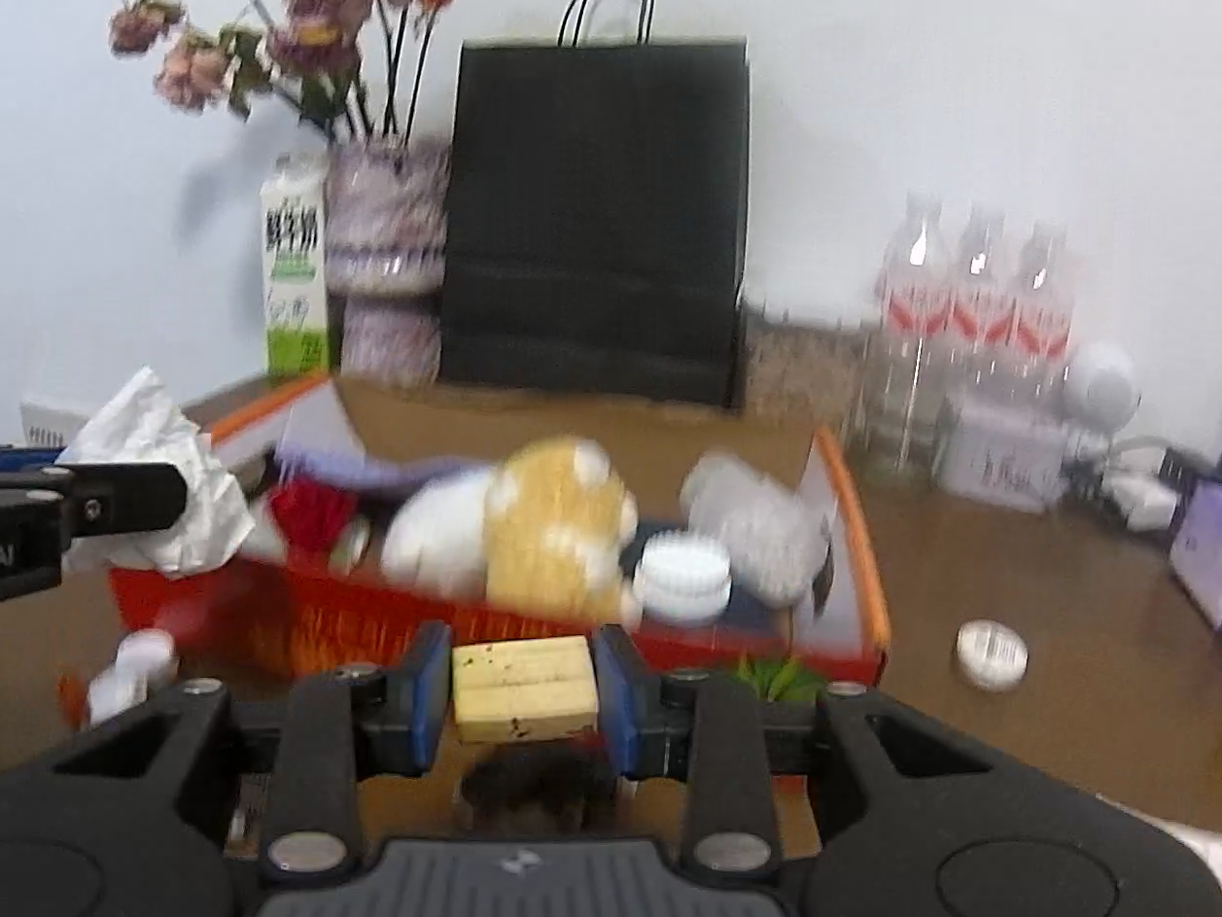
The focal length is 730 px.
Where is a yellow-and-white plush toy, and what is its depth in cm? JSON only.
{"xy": [557, 506], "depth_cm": 29.0}
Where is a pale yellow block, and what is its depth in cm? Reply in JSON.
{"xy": [513, 690], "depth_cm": 12.3}
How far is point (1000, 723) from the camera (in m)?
0.262
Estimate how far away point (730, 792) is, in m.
0.067
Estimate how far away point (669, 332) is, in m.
0.565
